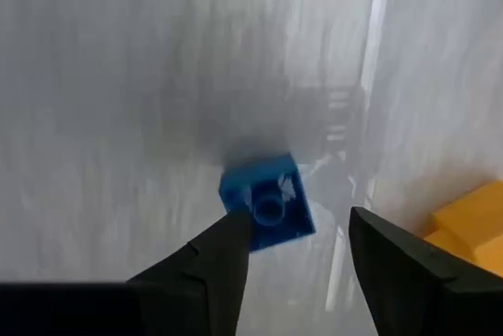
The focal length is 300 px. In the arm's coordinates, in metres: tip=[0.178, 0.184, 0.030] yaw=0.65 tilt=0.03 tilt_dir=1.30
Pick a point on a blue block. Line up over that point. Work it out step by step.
Blue block: at (261, 189)
Where the gripper would land: (299, 196)
Gap right in the image ~ -0.016 m
Gap up in the image ~ 0.004 m
Image right, in the arm's axes = (cos(yaw), sin(yaw)) = (cos(0.65), sin(0.65)) = (0.796, 0.605)
Image up, in the arm's axes = (-sin(yaw), cos(yaw)) = (-0.605, 0.796)
Move = gap right * image right + gap up * image up = -0.016 * (0.796, 0.605) + 0.004 * (-0.605, 0.796) = (-0.015, -0.006) m
New position = tip + move = (0.178, 0.184) + (-0.015, -0.006) = (0.163, 0.178) m
Length of the move = sqrt((-0.015)**2 + (-0.006)**2) = 0.016 m
Lined up before the move (within 0.02 m)? 0.016 < 0.02, so yes
